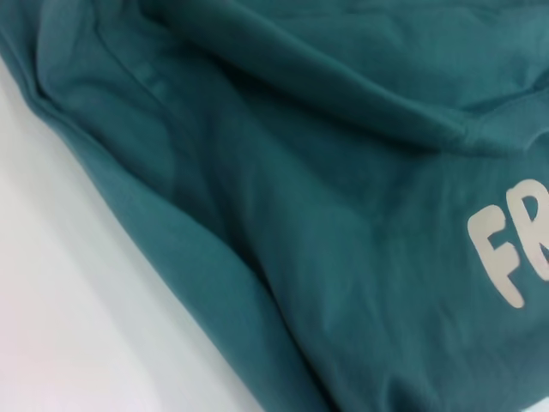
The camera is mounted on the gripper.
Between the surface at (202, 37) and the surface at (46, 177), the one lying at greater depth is the surface at (202, 37).
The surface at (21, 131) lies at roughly 7.5 in from the camera.
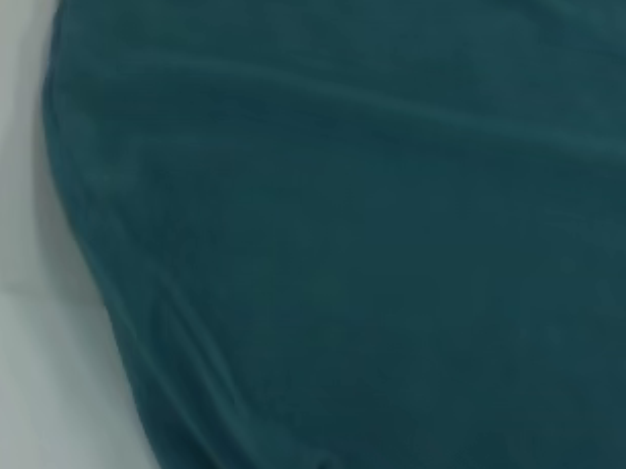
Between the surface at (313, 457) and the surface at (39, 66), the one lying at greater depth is the surface at (39, 66).
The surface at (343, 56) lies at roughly 16.0 in from the camera.
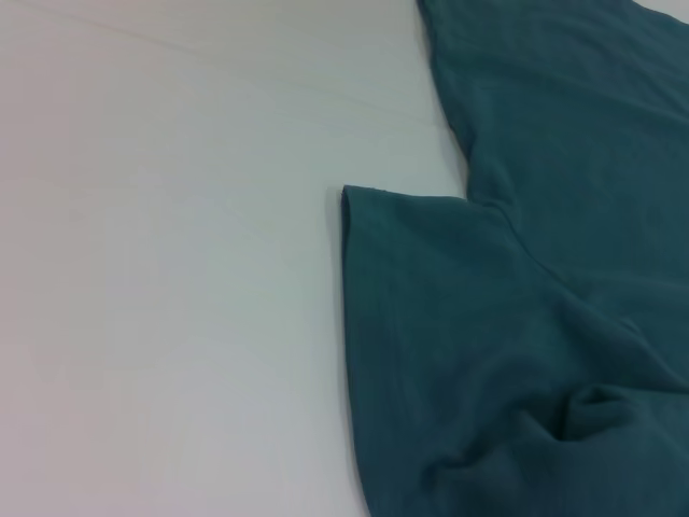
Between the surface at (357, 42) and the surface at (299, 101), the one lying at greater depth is the surface at (357, 42).
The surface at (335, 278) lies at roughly 10.5 in from the camera.
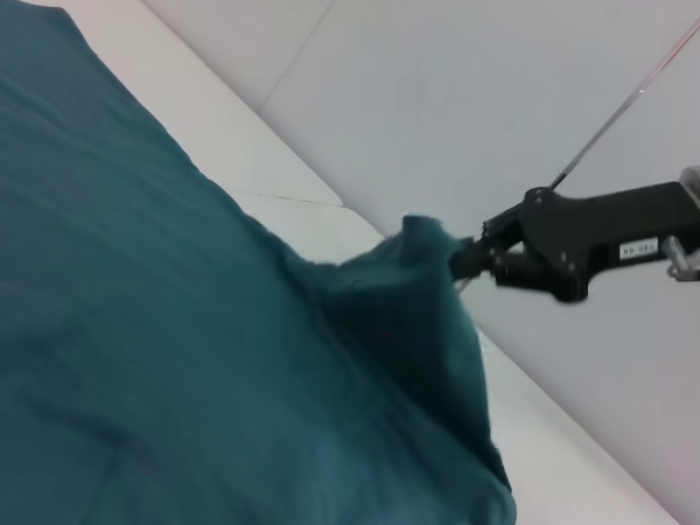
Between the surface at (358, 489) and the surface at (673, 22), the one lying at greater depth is the surface at (673, 22).
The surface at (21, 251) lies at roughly 15.2 in from the camera.
